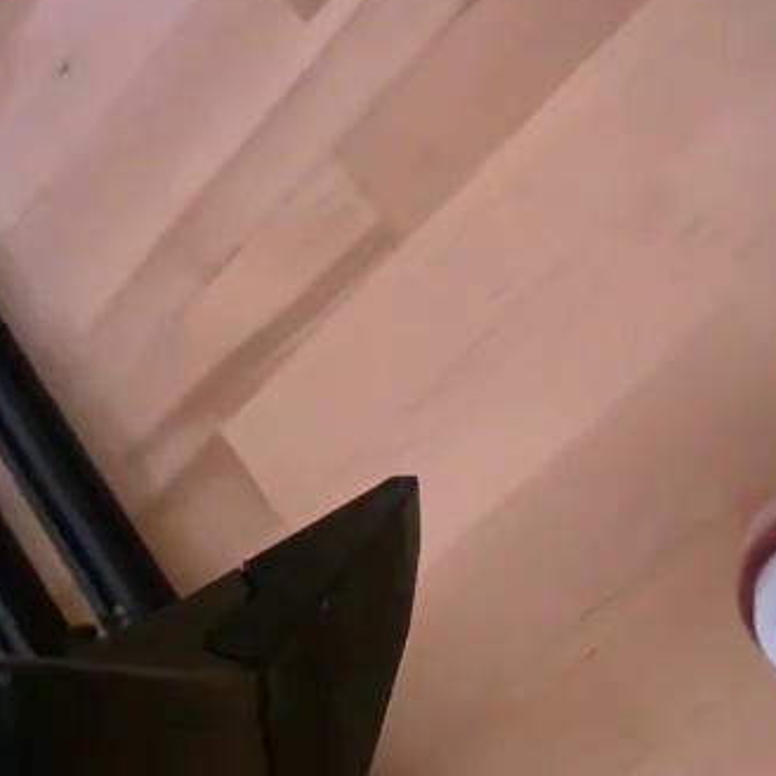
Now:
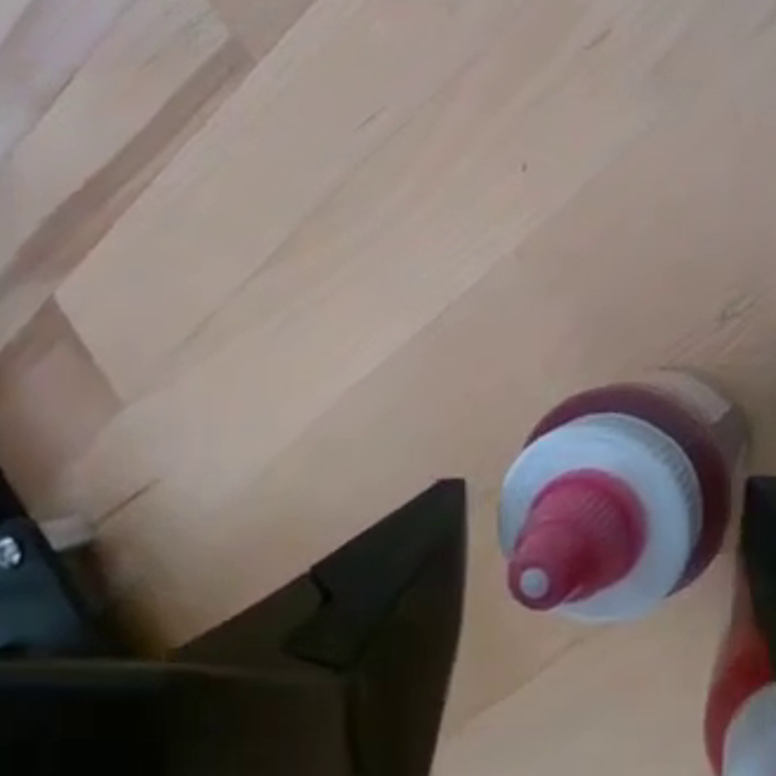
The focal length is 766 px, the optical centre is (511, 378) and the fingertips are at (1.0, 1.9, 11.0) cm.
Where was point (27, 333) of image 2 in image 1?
[193, 464]
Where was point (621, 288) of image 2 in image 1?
[720, 422]
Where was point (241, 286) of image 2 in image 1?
[391, 424]
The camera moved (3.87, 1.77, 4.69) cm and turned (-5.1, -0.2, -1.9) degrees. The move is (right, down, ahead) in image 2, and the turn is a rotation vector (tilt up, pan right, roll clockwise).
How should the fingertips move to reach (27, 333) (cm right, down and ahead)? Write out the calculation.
In image 1: (193, 464)
Lens distortion: small
Without the rotation = (193, 464) rotated by (5.1, 0.2, 1.9) degrees = (196, 385)
Parallax in x = 196 - 27 = 169 px
Pixels from centre = 196 - 511 = -315 px
Depth = (focal length · move right - pixels from centre · move ahead) / parallax = (766 · 3.87 - (-315) · 4.69) / 169 = (2964.42 - (-1477.35)) / 169 = 4441.77 / 169 = 26.3 cm
Right of the camera ≈ -16.8 cm
Down from the camera ≈ -1.6 cm
Offset = (right, down, depth) - fingertips = (-16.8, -1.6, 26.3) - (1.0, 1.9, 11.0) = (-17.8, -3.5, 15.3) cm
Between the fingers? no
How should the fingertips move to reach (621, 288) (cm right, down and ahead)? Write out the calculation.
In image 1: (720, 422)
Lens distortion: small
Without the rotation = (720, 422) rotated by (5.1, 0.2, 1.9) degrees = (722, 361)
Parallax in x = 722 - 621 = 101 px
Pixels from centre = 722 - 511 = 211 px
Depth = (focal length · move right - pixels from centre · move ahead) / parallax = (766 · 3.87 - 211 · 4.69) / 101 = (2964.42 - 989.59) / 101 = 1974.83 / 101 = 19.6 cm
Right of the camera = (x - centre x) · depth / focal length = (621 - 511) · 19.6 / 766 = 2.8 cm
Down from the camera = (y - centre y) · depth / focal length = (288 - 378) · 19.6 / 766 = -2.3 cm
Offset = (right, down, depth) - fingertips = (2.8, -2.3, 19.6) - (1.0, 1.9, 11.0) = (1.8, -4.2, 8.6) cm
Between the fingers? no
